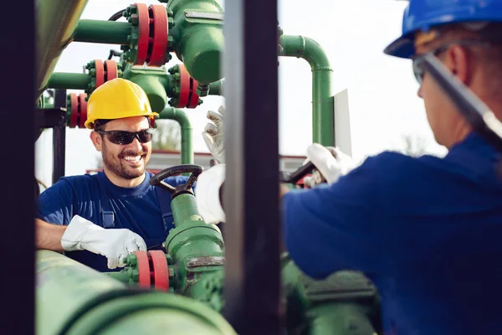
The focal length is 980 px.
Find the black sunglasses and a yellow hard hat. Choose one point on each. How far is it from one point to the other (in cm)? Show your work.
Black sunglasses: at (437, 52), depth ≈ 195.7 cm
Yellow hard hat: at (117, 102), depth ≈ 345.4 cm
Gap in the image plane ≈ 84.4 cm
Depth gap = 345.4 - 195.7 = 149.7 cm
Distance = √(gap in the image plane² + depth gap²) = √(84.4² + 149.7²) = 171.9 cm
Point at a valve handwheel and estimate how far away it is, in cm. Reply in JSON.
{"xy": [176, 172], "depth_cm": 311.8}
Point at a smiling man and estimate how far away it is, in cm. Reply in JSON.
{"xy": [112, 190], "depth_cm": 345.8}
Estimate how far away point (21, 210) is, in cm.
158.6
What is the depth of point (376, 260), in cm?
184.5
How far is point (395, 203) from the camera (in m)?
1.820
